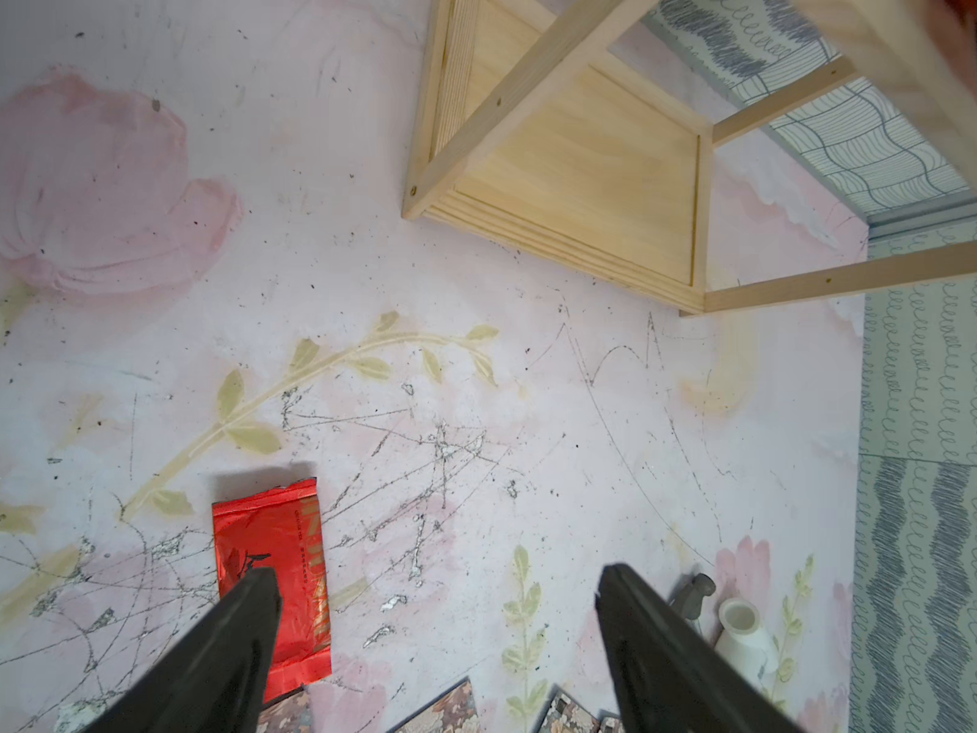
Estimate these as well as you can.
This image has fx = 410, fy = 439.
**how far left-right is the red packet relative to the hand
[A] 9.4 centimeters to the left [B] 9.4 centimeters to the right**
A

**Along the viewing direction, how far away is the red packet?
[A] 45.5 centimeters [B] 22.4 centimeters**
B

